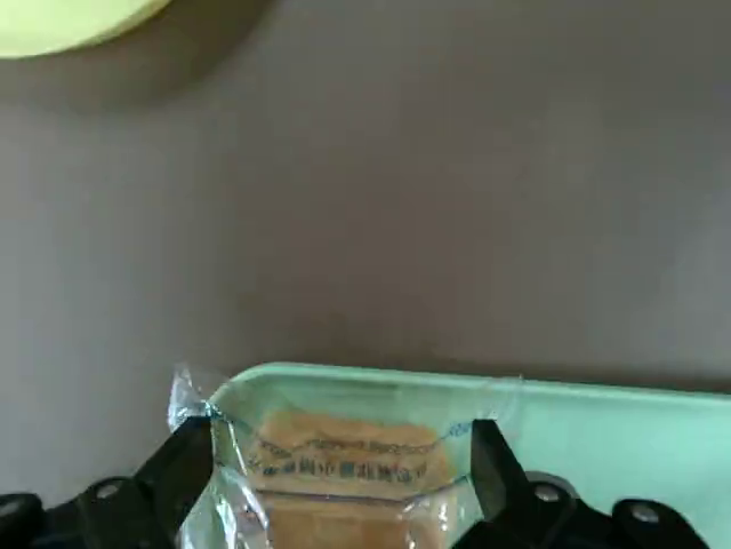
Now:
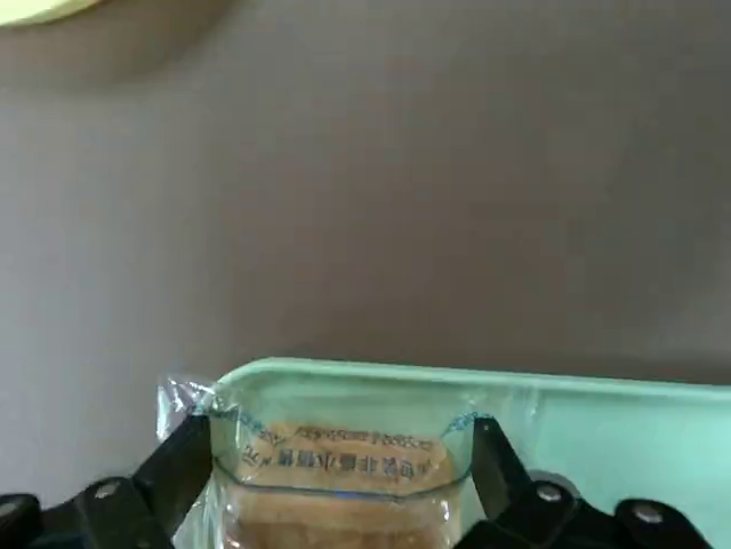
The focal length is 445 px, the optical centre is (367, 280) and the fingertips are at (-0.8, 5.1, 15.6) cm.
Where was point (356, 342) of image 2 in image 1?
[354, 348]
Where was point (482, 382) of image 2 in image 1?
[480, 387]
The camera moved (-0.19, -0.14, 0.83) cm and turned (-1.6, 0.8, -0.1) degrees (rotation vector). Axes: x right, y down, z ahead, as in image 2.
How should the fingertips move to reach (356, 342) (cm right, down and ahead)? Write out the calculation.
Match in image 1: (354, 348)
Lens distortion: small
Corrected for the turn = (354, 348) rotated by (1.6, -0.8, 0.1) degrees = (348, 335)
Disparity in x = 348 - 356 = -8 px, too small to triangulate
Depth by eye ≈ 16.3 cm
Right of the camera = (x - centre x) * depth / focal length = (356 - 367) * 16.3 / 445 = -0.4 cm
Down from the camera = (y - centre y) * depth / focal length = (342 - 280) * 16.3 / 445 = 2.3 cm
Offset = (right, down, depth) - fingertips = (-0.4, 2.3, 16.3) - (-0.8, 5.1, 15.6) = (0.4, -2.8, 0.7) cm
Would closing now pinch that exact spot? no
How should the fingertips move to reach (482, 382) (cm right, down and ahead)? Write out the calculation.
Match in image 1: (480, 387)
Lens distortion: small
Corrected for the turn = (480, 387) rotated by (1.6, -0.8, 0.1) degrees = (473, 374)
Disparity in x = 473 - 482 = -9 px, too small to triangulate
Depth by eye ≈ 15.4 cm
Right of the camera = (x - centre x) * depth / focal length = (482 - 367) * 15.4 / 445 = 4.0 cm
Down from the camera = (y - centre y) * depth / focal length = (382 - 280) * 15.4 / 445 = 3.5 cm
Offset = (right, down, depth) - fingertips = (4.0, 3.5, 15.4) - (-0.8, 5.1, 15.6) = (4.8, -1.6, -0.2) cm
Would closing now pinch that exact spot? maybe
